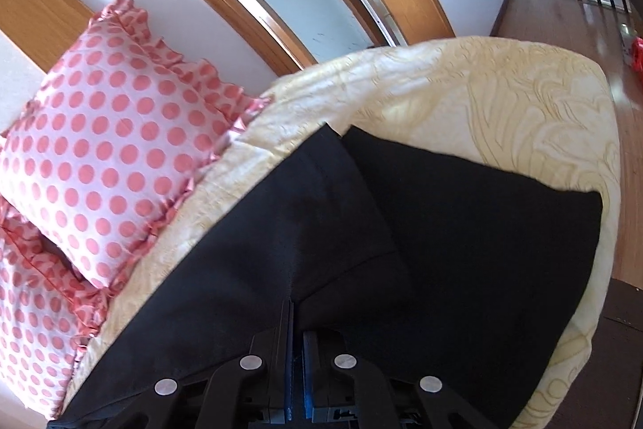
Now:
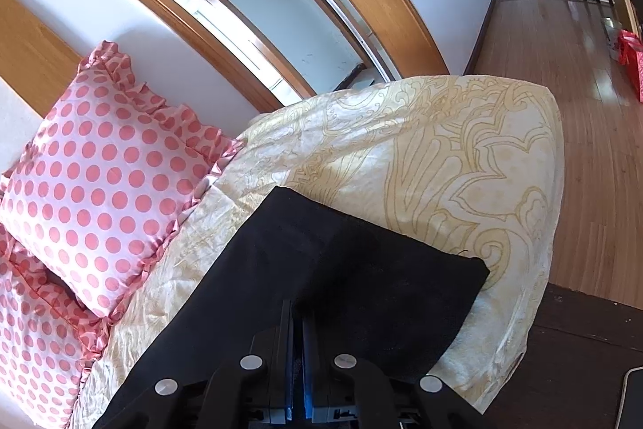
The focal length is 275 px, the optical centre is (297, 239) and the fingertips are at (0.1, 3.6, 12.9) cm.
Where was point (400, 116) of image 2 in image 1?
[465, 69]
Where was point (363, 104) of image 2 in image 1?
[418, 58]
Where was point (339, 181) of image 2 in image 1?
[411, 123]
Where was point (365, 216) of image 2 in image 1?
[455, 152]
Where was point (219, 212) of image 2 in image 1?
[249, 164]
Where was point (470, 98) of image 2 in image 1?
[534, 60]
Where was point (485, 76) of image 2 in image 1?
[544, 44]
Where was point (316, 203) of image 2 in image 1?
[388, 141]
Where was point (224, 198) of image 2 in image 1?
[254, 150]
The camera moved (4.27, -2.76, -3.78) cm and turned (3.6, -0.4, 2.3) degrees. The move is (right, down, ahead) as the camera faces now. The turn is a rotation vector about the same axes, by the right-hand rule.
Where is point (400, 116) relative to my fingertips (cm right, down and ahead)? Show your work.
Match in image 1: (465, 69)
Lens distortion: too large to triangulate
Depth by eye ≈ 20.1 cm
Right of the camera ≈ 8.6 cm
Down from the camera ≈ -10.2 cm
From the fingertips = (right, down, depth) - fingertips = (8.6, -10.2, 20.1) - (0.1, 3.6, 12.9) = (8.5, -13.8, 7.2) cm
Between the fingers? no
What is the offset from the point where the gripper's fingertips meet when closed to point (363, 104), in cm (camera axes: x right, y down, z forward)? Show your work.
Match in image 1: (418, 58)
Lens distortion: too large to triangulate
Depth by eye ≈ 24.6 cm
Right of the camera ≈ 6.7 cm
Down from the camera ≈ -13.4 cm
From the fingertips = (right, down, depth) - fingertips = (6.7, -13.4, 24.6) - (0.1, 3.6, 12.9) = (6.6, -17.0, 11.7) cm
Between the fingers? no
